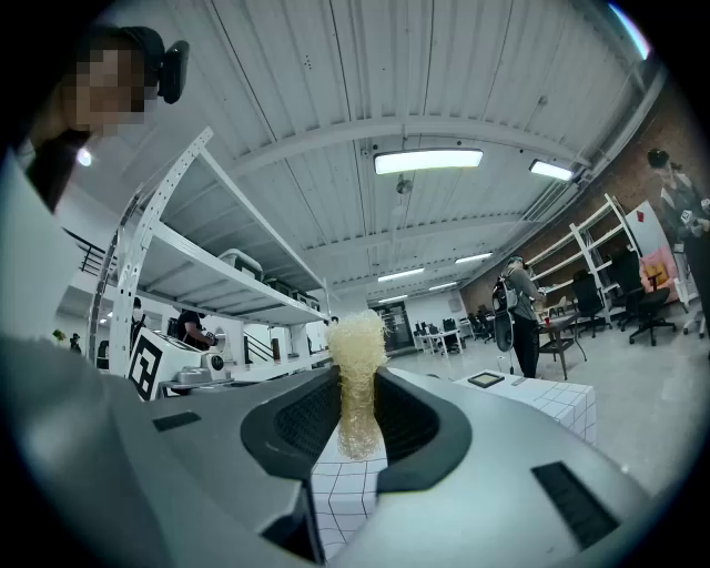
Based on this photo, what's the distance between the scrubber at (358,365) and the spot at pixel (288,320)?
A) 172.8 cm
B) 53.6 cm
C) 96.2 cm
A

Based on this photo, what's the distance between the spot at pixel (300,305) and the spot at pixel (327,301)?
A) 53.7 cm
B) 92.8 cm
B

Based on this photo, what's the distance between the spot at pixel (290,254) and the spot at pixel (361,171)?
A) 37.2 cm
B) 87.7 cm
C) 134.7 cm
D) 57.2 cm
C

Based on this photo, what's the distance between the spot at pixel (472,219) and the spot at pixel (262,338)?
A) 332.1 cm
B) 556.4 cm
B

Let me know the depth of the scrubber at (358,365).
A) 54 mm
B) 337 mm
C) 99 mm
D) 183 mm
C

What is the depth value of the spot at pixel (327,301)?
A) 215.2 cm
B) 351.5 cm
A

